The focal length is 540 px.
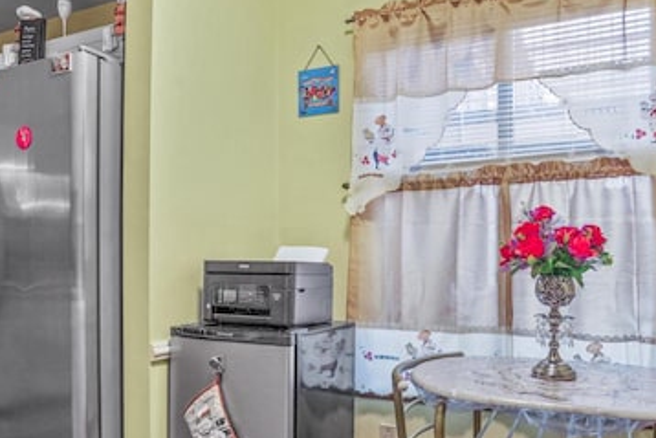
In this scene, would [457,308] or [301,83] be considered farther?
[301,83]

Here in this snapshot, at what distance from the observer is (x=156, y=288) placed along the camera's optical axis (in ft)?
6.53

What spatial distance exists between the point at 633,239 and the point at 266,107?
1.68 m

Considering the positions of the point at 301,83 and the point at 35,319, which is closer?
the point at 35,319

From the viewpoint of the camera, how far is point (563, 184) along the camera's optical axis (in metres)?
1.98

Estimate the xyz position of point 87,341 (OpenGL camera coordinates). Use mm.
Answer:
(-852, -443, -1967)

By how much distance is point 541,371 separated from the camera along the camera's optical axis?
1568 millimetres

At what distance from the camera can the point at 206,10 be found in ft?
7.48

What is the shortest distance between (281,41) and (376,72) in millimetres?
606

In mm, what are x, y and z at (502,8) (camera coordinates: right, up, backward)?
(696, 826, -2136)

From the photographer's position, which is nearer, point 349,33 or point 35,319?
point 35,319

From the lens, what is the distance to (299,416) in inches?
70.1

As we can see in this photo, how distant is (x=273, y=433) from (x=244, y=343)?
0.31 meters

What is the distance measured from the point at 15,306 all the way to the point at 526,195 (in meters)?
1.99

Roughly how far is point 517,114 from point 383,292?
0.90 metres

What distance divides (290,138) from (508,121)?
40.8 inches

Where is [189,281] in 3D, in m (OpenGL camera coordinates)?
(-0.53, -0.25, -2.14)

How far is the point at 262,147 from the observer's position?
257 cm

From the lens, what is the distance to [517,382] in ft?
4.91

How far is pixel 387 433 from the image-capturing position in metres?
2.27

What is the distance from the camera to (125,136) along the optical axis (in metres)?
2.10
